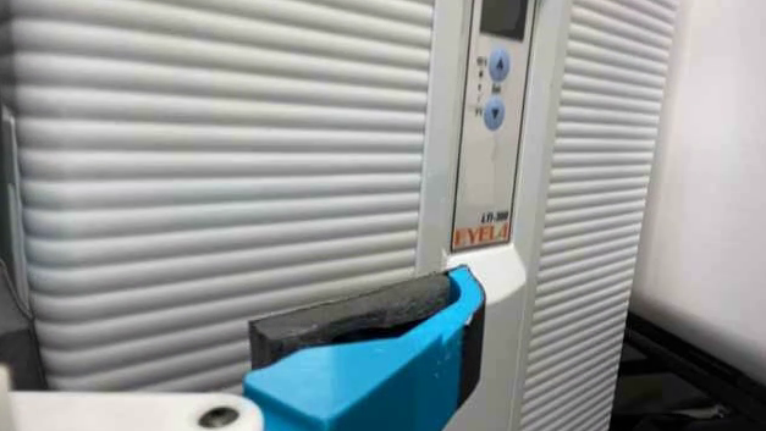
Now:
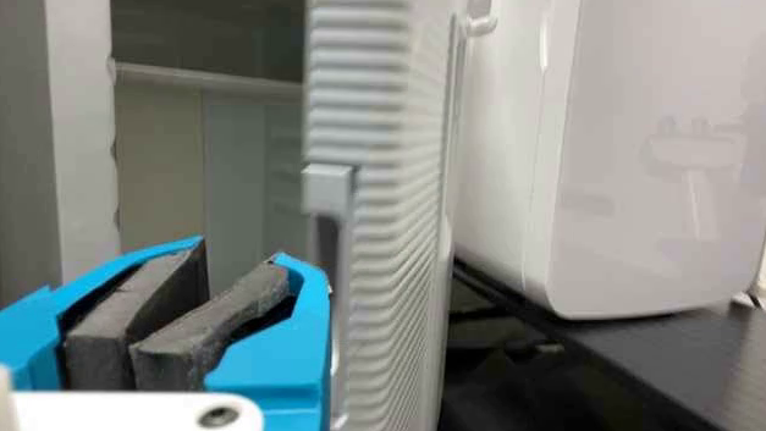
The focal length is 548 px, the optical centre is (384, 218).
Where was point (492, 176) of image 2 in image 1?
[707, 191]
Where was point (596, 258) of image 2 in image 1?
out of view
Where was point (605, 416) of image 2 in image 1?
out of view
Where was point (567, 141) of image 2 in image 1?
out of view
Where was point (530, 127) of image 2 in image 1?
out of view
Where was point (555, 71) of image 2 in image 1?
out of view
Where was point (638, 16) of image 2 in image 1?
out of view
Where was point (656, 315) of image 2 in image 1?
out of view
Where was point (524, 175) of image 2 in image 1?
out of view
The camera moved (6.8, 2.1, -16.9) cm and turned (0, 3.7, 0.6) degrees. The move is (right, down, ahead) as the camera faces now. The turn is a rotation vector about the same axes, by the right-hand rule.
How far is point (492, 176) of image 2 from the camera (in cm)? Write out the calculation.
In image 1: (707, 191)
Lens distortion: small
Corrected for the turn = (707, 191) rotated by (0, -3.7, -0.6) degrees = (661, 189)
Shift in x = 661 - 492 = 169 px
Pixels from centre = 661 - 384 = 277 px
Depth = (focal length * move right - pixels from centre * move ahead) / shift = (548 * 6.8 - 277 * (-16.9)) / 169 = (3726.4 - (-4681.3)) / 169 = 8407.7 / 169 = 49.7 cm
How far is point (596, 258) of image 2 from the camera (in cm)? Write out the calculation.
In image 1: out of view, so can't triangulate
Estimated depth ~ 45.1 cm
